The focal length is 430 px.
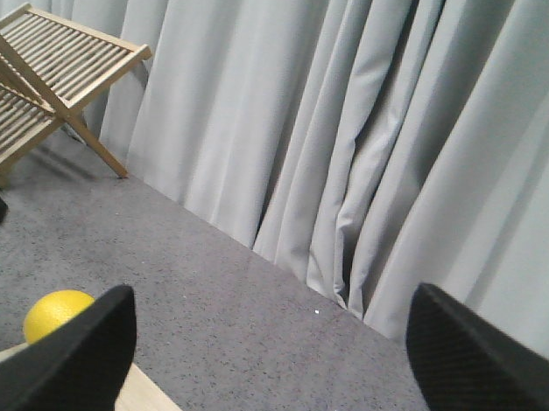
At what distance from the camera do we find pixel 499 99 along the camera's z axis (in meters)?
0.515

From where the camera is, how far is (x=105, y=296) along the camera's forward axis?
104 millimetres

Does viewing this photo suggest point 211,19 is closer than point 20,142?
No

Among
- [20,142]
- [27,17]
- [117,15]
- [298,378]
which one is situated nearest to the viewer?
[298,378]

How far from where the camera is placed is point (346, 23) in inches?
23.30

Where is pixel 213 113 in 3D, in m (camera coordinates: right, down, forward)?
(-0.119, -0.179, 0.831)

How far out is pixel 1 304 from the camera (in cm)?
48.7

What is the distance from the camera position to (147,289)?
58.4 centimetres

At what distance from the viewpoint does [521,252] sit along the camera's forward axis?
549 mm

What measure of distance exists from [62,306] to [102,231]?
0.316 meters

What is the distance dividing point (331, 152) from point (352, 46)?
0.155 metres

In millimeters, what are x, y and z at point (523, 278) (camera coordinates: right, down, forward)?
(315, 92, 546)

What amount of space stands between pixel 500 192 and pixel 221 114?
19.58 inches

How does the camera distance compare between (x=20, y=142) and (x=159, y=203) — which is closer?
(x=20, y=142)

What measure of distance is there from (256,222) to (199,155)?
0.643ft

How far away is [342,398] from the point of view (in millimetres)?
498

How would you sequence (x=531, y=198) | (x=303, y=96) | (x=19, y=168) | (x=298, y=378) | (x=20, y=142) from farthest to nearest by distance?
(x=19, y=168) > (x=20, y=142) > (x=303, y=96) > (x=531, y=198) > (x=298, y=378)

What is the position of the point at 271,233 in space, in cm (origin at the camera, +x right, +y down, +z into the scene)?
(-0.5, 4.9, 74.1)

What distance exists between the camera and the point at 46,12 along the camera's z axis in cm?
99.6

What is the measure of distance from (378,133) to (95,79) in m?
0.551

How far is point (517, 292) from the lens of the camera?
0.550m

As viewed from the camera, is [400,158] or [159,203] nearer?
[400,158]

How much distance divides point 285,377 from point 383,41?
0.449 m
